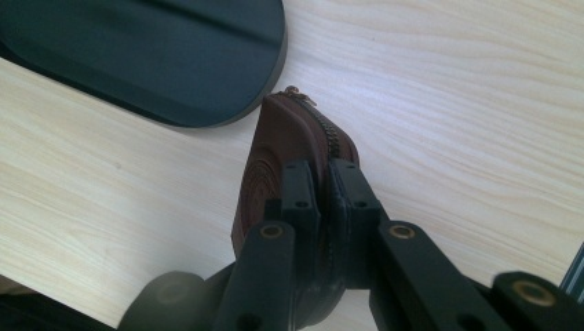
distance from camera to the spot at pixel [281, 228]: 75 millimeters.
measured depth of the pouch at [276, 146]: 169 millimeters.
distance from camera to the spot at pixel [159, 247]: 278 millimeters.
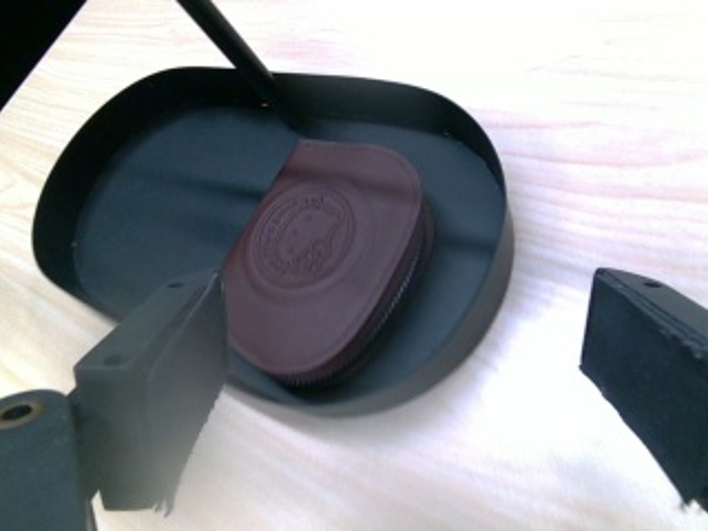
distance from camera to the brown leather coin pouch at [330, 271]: 195 millimeters.
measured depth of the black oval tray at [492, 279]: 171 millimeters.
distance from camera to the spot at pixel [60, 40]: 475 millimeters.
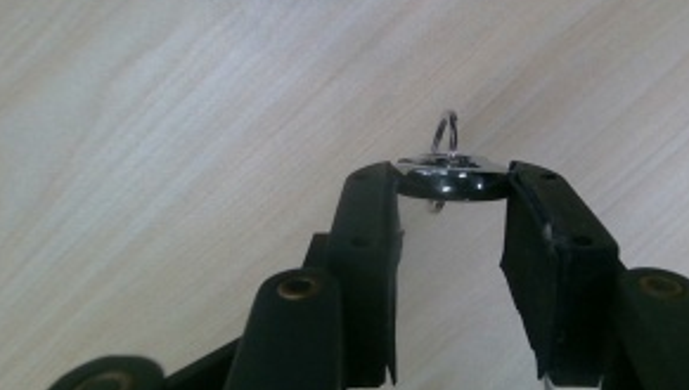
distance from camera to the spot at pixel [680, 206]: 195 millimeters.
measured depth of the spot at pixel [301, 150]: 193 millimeters.
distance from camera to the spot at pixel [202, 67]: 186 millimeters.
